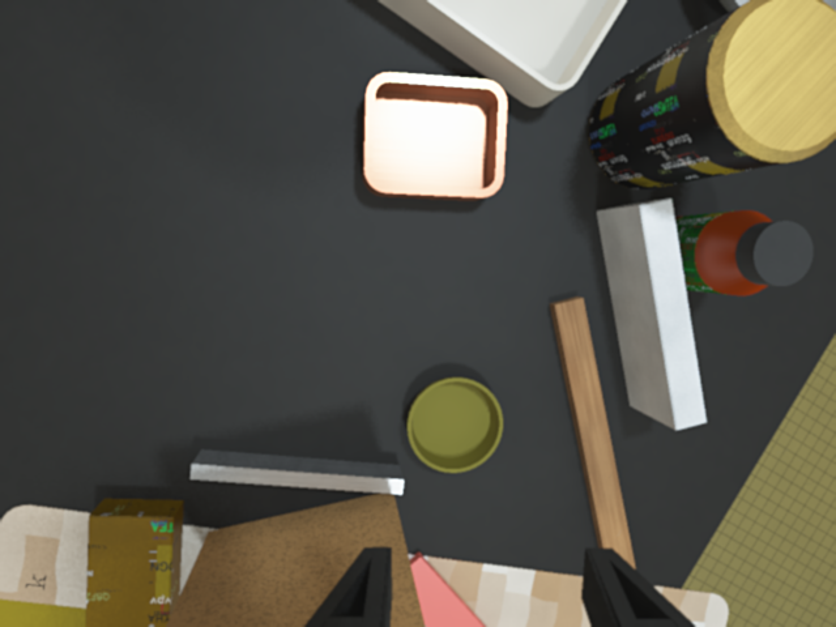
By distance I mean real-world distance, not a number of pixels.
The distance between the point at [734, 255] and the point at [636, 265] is 2 in.
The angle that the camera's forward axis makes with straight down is 10 deg.
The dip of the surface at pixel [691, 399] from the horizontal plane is 0 deg.
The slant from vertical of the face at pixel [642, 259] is 1 deg.
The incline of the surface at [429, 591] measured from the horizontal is 0 deg.
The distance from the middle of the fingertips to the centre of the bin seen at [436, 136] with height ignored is 4 in.
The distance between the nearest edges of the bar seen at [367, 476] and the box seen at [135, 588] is 1 in.
